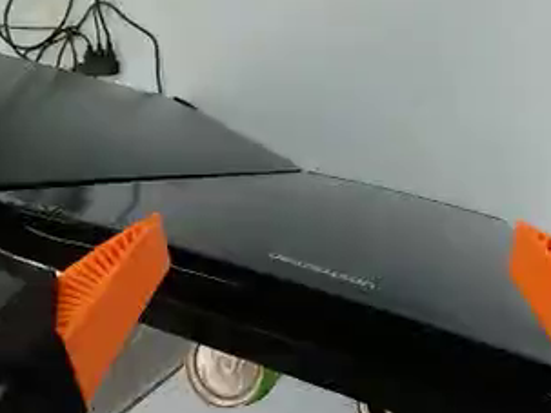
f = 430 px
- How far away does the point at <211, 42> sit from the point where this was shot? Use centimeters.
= 111.3
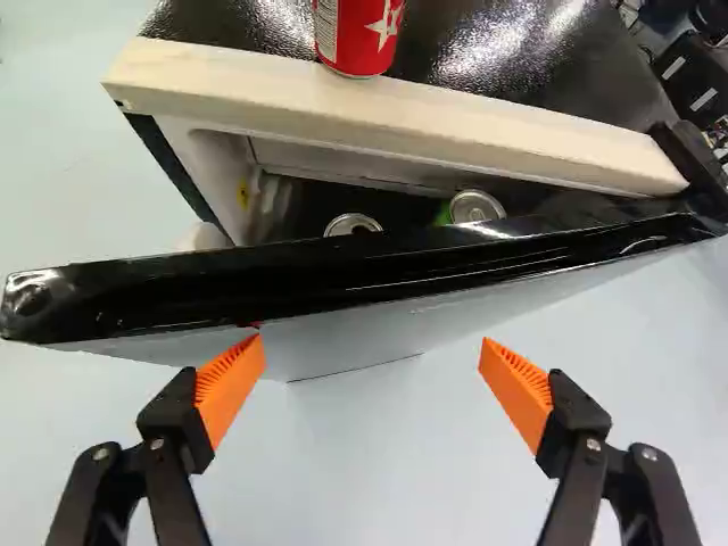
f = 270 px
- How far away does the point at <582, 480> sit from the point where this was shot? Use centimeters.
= 9.1
